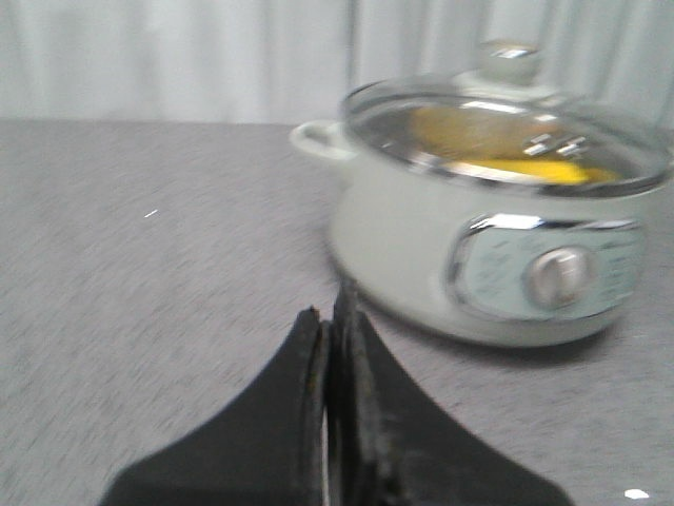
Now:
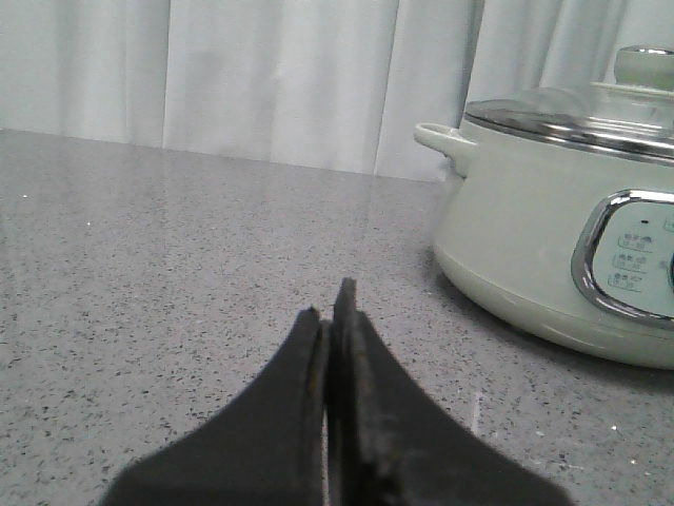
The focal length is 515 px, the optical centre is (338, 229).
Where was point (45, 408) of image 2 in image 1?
out of view
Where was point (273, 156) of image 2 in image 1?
[165, 114]
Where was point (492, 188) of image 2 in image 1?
[373, 205]
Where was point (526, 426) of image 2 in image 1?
hidden
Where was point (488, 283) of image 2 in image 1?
[377, 289]
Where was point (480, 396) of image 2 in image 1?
hidden
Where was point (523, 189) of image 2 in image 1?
[399, 211]
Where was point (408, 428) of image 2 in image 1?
on the gripper
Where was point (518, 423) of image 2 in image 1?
hidden
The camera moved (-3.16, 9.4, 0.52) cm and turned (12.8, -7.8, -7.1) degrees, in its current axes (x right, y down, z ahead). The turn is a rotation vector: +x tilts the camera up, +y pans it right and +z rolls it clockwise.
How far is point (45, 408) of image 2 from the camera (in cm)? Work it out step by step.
Same point in image 1: out of view, so can't triangulate
Depth by eye ≈ 23.4 cm
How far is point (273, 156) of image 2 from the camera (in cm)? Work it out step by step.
Same point in image 1: (165, 114)
Lens distortion: small
Without the rotation = (165, 114) rotated by (-12.8, 7.8, 7.1) degrees = (251, 218)
Shift in y = 218 - 156 = 62 px
Pixels from centre = 218 - 229 = -11 px
Depth = (focal length * move down - pixels from centre * move ahead) / shift = (515 * 9.4 - (-11) * 0.52) / 62 = (4841 - (-5.72)) / 62 = 4846.72 / 62 = 78.2 cm
